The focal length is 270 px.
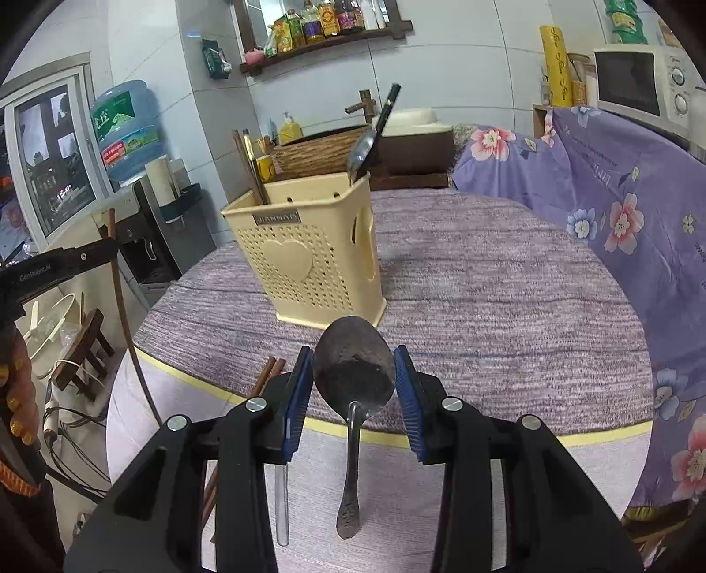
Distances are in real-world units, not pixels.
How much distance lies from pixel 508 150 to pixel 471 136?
0.132 metres

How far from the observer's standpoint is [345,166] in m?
0.810

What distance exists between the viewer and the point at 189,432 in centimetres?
6.1

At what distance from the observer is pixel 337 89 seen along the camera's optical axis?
0.964 metres

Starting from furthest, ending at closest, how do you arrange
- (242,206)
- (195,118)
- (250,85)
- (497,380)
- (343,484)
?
(250,85), (195,118), (242,206), (497,380), (343,484)

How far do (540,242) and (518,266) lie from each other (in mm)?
81

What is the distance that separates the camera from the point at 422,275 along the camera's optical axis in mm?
349

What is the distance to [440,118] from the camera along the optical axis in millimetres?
974

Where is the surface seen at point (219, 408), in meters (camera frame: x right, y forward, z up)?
(-0.143, 0.242, -0.132)

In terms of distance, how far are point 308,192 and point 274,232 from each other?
67 mm

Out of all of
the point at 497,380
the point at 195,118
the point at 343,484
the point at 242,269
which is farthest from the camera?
the point at 195,118

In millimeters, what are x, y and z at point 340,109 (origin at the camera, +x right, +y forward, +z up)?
(-60, 1024, 778)

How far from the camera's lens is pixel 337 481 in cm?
17.1

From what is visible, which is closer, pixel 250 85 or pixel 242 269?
pixel 242 269

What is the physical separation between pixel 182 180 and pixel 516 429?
1.191m

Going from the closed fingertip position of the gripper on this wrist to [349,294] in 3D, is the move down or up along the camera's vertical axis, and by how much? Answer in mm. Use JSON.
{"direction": "up", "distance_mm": 27}

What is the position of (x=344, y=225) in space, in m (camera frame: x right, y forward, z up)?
(-0.007, 0.208, 0.045)

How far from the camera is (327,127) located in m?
1.086

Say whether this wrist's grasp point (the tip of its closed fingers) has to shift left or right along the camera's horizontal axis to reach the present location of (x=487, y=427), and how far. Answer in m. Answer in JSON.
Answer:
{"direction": "right", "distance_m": 0.038}

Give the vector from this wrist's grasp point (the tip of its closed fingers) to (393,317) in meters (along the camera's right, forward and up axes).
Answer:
(0.044, 0.174, -0.001)

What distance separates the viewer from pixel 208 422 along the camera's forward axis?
7.1cm

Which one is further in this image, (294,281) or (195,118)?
(195,118)

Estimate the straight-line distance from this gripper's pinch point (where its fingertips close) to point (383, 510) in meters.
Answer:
0.130

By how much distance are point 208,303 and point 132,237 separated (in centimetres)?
75.9

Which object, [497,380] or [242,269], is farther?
[242,269]

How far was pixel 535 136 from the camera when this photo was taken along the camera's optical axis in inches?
35.25

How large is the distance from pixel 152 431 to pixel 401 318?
0.331 m
